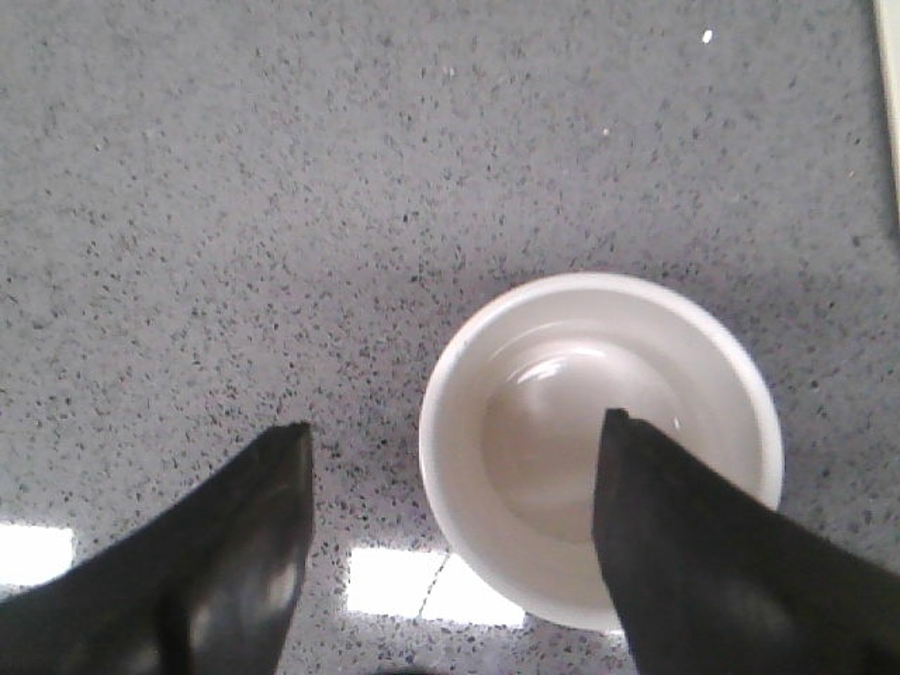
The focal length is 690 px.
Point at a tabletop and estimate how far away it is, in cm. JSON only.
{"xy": [409, 582], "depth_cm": 26.4}
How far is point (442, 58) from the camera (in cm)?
31.5
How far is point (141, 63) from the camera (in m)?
0.336
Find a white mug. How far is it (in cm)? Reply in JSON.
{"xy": [563, 423], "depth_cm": 26.7}
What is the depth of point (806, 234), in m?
0.275
